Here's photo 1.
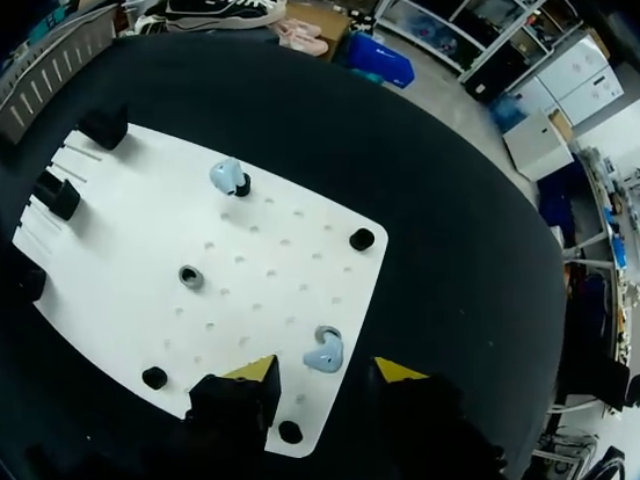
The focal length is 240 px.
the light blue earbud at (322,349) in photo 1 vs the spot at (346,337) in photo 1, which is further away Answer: The spot at (346,337) in photo 1
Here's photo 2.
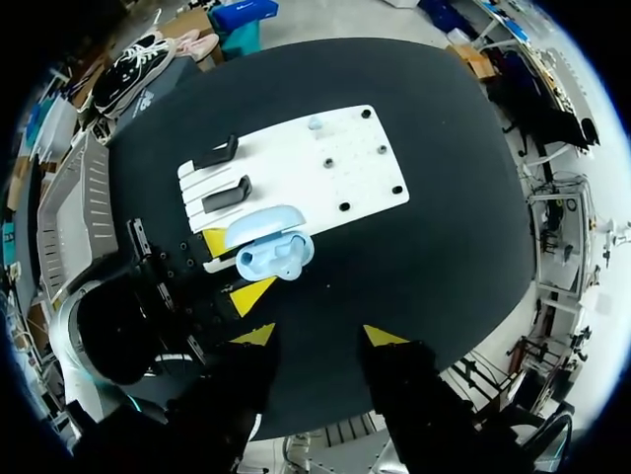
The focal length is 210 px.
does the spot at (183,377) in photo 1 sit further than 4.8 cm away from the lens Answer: Yes
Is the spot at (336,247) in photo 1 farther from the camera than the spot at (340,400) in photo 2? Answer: No
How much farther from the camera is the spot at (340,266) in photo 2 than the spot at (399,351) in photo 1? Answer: 13.1 cm
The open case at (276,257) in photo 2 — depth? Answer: 12.3 cm
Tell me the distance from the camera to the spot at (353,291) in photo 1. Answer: 14.3 cm
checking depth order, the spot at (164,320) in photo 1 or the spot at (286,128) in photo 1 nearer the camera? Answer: The spot at (164,320) in photo 1
